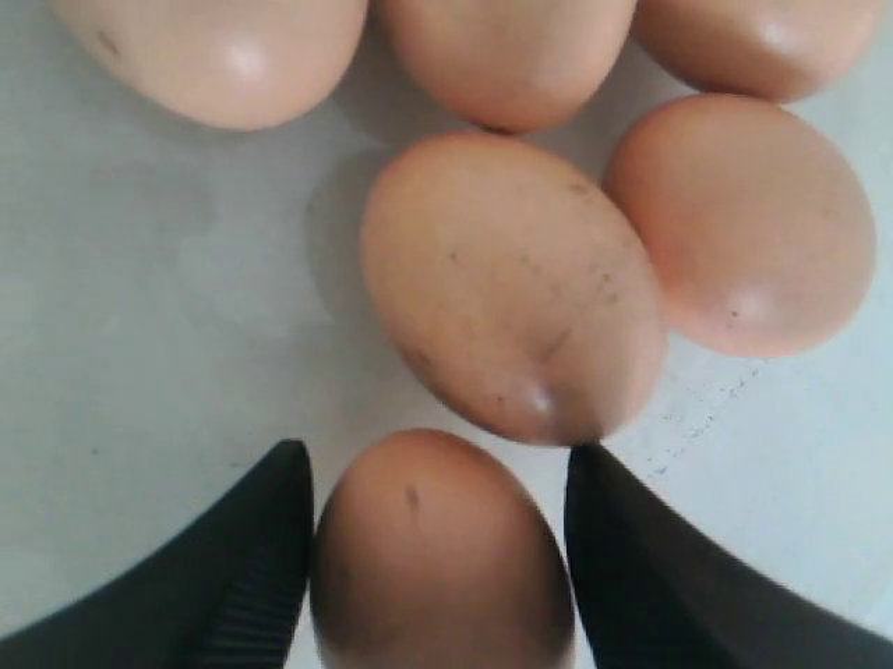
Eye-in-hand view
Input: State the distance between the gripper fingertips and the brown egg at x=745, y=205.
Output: 6.9 cm.
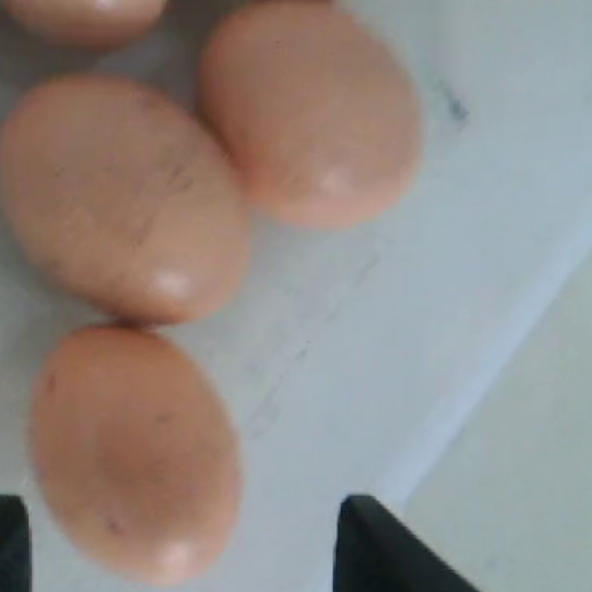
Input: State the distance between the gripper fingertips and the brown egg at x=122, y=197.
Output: 6.9 cm.
